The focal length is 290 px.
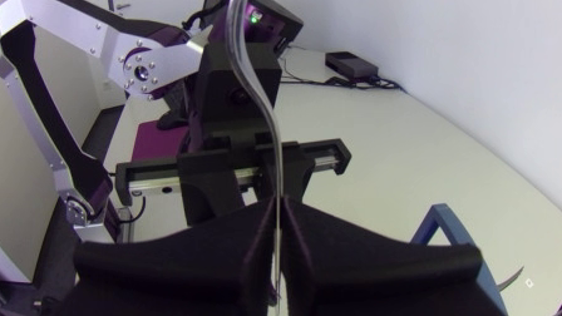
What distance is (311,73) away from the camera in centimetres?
112.2

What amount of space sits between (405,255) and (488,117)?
2.672 ft

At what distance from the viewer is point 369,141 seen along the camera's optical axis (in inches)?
27.71

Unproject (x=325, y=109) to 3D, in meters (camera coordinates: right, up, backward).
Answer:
(0.135, 0.145, -0.849)

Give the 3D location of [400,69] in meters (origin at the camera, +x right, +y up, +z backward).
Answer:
(0.446, 0.320, -0.954)

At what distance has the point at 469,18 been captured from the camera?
0.592 metres

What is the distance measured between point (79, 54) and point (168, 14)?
3.076 ft

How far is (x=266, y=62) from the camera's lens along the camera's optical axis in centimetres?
15.6

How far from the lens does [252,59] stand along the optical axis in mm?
154

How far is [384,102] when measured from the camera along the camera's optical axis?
0.886m

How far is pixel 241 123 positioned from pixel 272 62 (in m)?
0.044

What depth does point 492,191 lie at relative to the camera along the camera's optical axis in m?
0.515

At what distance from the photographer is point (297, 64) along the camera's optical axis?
1.215 meters

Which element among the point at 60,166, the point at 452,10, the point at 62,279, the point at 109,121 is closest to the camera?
the point at 60,166

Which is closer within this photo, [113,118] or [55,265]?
[55,265]

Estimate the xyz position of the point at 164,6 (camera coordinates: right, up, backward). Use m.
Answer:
(-1.084, 1.370, -2.206)

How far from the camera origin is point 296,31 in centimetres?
19.8

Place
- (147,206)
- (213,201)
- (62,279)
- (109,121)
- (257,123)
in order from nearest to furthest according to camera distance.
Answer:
1. (213,201)
2. (257,123)
3. (147,206)
4. (62,279)
5. (109,121)

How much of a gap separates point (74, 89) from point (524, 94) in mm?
2798

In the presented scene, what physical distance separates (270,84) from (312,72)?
1.028 m

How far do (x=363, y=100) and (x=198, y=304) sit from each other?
0.928 metres

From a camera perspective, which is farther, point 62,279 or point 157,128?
point 62,279

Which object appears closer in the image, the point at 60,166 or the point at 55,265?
the point at 60,166
